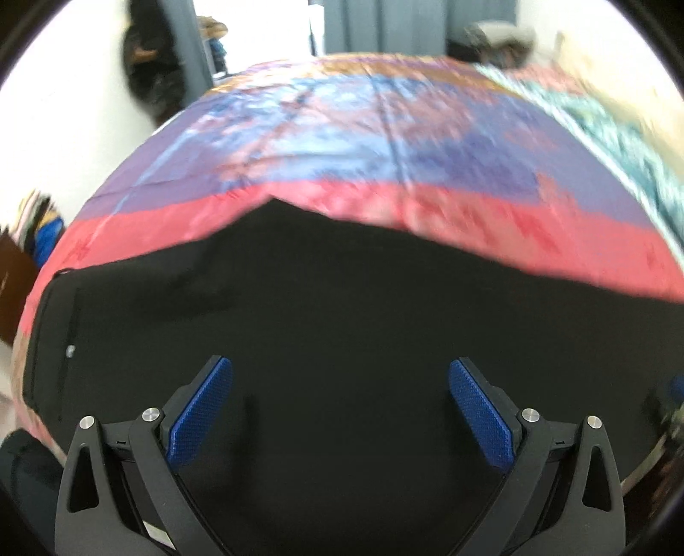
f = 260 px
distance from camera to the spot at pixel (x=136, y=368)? 5.9 inches
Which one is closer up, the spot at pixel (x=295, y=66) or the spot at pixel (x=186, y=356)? the spot at pixel (x=186, y=356)
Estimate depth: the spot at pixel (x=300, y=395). 5.5 inches
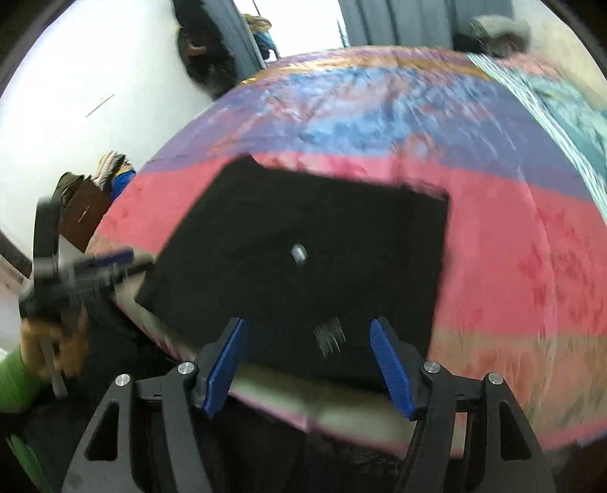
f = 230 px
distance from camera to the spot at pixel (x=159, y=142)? 69.0 inches
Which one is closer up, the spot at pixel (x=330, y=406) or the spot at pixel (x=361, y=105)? the spot at pixel (x=330, y=406)
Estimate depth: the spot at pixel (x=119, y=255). 9.4 inches
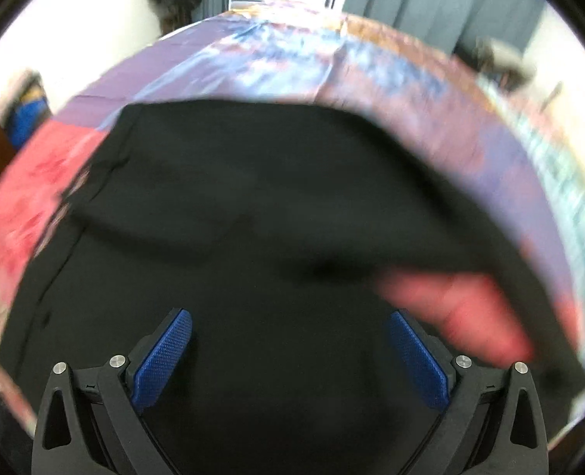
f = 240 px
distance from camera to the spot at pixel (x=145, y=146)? 8.1 inches
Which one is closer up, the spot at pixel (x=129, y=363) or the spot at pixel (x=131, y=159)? the spot at pixel (x=129, y=363)
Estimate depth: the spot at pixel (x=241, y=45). 15.7 inches
